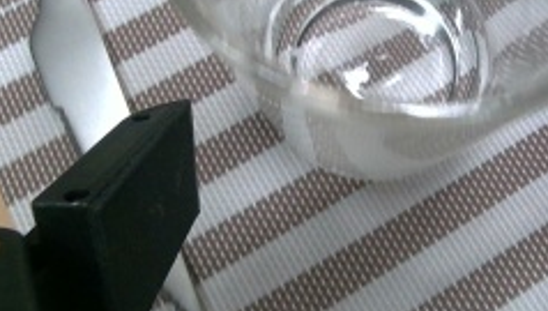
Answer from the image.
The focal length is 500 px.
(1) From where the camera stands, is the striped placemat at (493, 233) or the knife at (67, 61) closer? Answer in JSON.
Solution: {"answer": "striped placemat"}
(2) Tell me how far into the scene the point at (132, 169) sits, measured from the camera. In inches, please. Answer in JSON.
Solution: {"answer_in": 3}
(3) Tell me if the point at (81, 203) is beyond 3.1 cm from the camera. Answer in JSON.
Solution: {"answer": true}
